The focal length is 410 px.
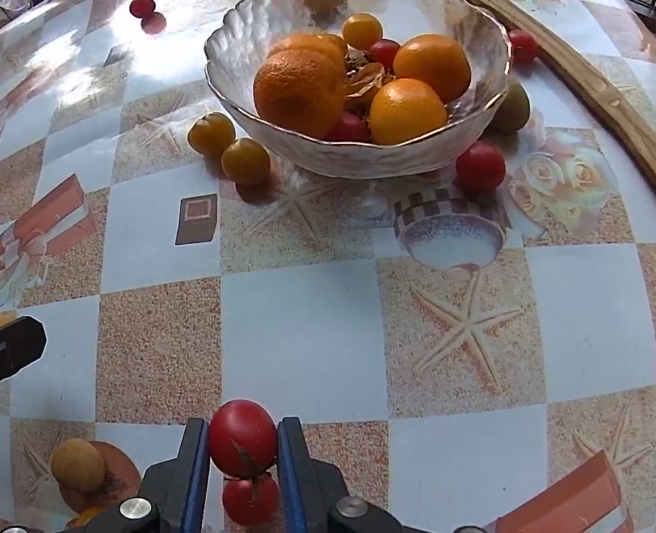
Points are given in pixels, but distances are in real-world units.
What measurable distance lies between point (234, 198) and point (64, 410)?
0.446 feet

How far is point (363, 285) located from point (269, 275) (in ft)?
0.13

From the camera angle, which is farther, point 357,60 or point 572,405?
point 357,60

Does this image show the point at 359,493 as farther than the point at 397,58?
No

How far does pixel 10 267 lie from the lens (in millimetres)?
194

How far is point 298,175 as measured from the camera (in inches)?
7.28

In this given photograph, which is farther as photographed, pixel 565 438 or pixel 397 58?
pixel 397 58

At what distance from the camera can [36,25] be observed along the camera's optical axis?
29.6cm

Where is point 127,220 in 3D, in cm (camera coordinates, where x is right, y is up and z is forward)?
(-10.2, 2.7, 19.0)

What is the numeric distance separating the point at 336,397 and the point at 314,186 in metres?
0.09

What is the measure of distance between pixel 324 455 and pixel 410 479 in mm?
35

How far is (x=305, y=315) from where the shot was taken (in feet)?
0.53

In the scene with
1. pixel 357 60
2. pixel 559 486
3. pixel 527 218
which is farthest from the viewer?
pixel 357 60

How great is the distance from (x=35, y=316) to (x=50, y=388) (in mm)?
44

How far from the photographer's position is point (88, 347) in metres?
0.17

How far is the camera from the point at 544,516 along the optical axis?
0.403ft

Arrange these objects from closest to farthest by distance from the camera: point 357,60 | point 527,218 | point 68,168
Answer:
point 527,218, point 357,60, point 68,168

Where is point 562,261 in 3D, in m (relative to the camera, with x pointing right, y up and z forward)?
(0.104, 0.006, 0.157)

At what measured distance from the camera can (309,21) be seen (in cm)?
19.5

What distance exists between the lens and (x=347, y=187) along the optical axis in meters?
0.18

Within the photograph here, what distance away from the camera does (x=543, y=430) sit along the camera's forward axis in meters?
0.14

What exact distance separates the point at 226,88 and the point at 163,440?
5.99 inches

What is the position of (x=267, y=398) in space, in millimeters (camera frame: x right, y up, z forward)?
(-23, -52, 152)
